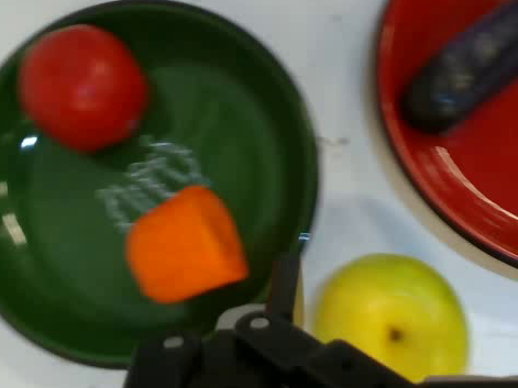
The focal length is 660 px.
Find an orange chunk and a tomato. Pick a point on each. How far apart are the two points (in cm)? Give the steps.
Orange chunk: pixel (186, 244), depth ≈ 35.3 cm
Tomato: pixel (81, 88), depth ≈ 37.3 cm
Gap across the image ≈ 10.5 cm
Depth gap = 37.3 - 35.3 = 2.0 cm
Distance = √(gap across the image² + depth gap²) = √(10.5² + 2.0²) = 10.7 cm
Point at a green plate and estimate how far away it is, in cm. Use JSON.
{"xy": [40, 287], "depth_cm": 40.1}
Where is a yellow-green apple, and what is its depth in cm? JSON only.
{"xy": [396, 316], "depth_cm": 33.8}
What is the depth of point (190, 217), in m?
0.356
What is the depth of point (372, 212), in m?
0.408
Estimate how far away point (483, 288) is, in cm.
39.1
